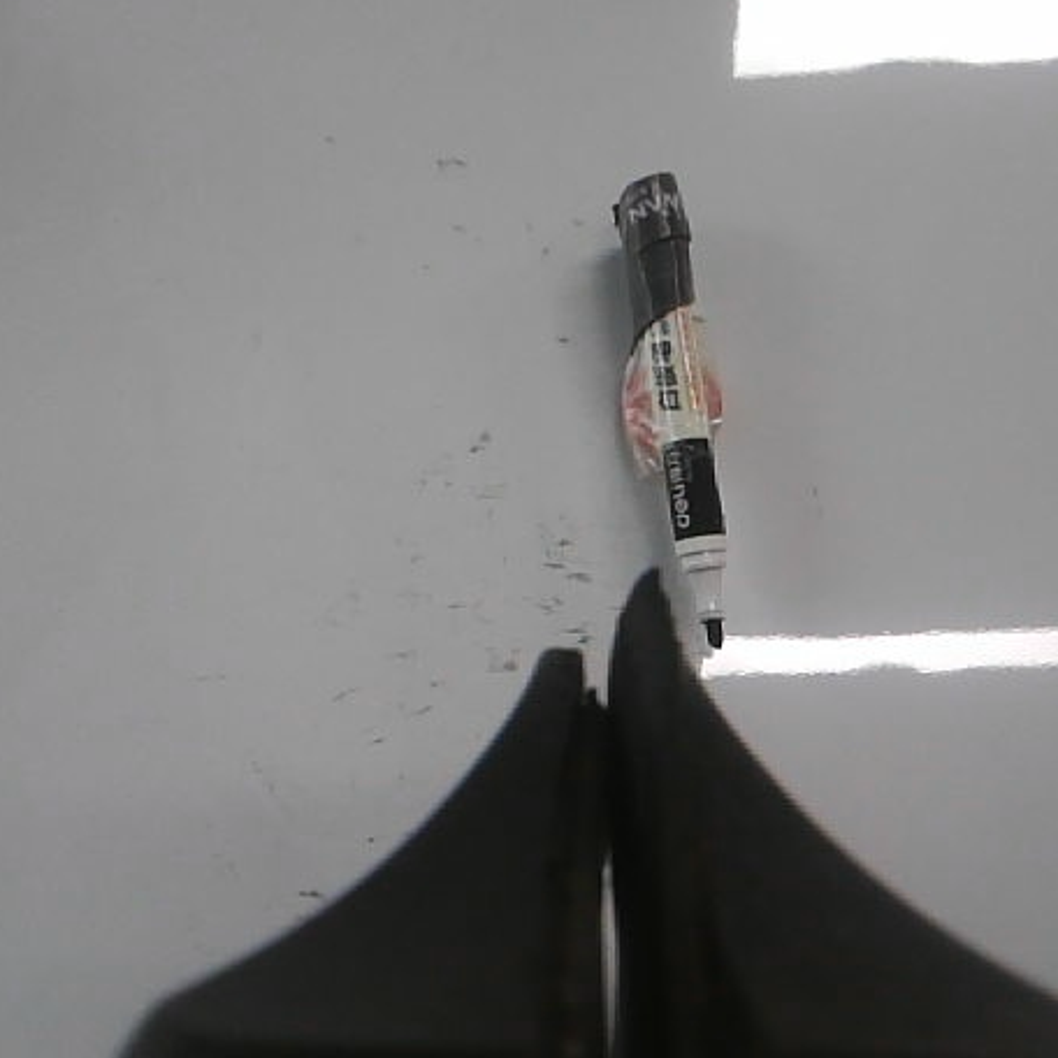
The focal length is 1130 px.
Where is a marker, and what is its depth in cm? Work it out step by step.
Pixel: (664, 374)
Edges: (652, 175), (683, 569)
Span in the image = √((683 − 652)² + (569 − 175)²) = 395 px
Physical span ≈ 11.4 cm
Distance = focal length × physical span / span in the image = 1130 × 11.4 / 395 = 32.6 cm
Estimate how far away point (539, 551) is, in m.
0.338
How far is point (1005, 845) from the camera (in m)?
0.318
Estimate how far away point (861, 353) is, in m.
0.349
